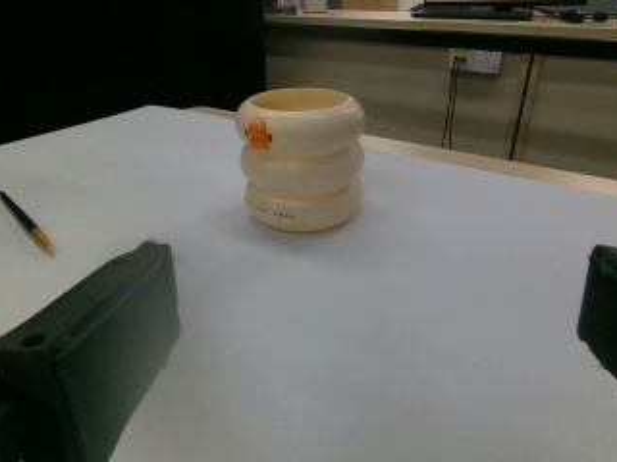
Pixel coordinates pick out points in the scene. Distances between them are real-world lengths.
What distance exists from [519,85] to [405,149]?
1046 millimetres

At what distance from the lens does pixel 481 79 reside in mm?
1409

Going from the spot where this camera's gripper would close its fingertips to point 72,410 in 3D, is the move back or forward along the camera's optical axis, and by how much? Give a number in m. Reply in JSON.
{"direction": "back", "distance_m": 0.053}

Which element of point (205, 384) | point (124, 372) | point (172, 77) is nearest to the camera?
point (124, 372)

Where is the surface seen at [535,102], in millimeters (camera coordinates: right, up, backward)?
(773, 437, -1364)

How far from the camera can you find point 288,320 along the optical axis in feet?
0.851

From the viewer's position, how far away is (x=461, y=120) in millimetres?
1503

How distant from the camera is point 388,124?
1.660 meters

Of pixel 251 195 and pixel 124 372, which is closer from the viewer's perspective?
pixel 124 372

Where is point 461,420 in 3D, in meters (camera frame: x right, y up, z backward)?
(0.073, -0.090, -0.193)

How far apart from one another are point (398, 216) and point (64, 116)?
43.87 inches

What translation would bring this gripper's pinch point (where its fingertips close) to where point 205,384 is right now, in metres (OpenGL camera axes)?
(-0.071, -0.071, -0.110)

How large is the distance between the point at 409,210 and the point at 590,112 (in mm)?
1278

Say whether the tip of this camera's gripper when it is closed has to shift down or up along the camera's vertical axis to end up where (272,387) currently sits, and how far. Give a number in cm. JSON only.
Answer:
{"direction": "down", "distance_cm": 7.3}

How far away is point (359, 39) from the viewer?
121.8cm

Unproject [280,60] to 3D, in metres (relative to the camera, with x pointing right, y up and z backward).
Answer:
(-0.116, 0.734, -1.808)

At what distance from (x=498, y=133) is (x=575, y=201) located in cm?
121.5

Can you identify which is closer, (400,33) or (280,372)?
(280,372)

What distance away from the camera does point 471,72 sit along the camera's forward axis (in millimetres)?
1414

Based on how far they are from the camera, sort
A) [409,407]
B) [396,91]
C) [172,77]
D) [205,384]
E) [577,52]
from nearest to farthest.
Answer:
[409,407]
[205,384]
[577,52]
[172,77]
[396,91]

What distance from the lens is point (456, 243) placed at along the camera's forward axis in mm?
324

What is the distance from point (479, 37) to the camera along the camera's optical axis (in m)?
1.042

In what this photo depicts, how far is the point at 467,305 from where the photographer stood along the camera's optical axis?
0.261 m

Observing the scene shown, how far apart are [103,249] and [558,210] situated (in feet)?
1.276

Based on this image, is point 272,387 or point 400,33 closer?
point 272,387

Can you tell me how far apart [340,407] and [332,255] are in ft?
0.436

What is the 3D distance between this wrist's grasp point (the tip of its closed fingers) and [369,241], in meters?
0.224
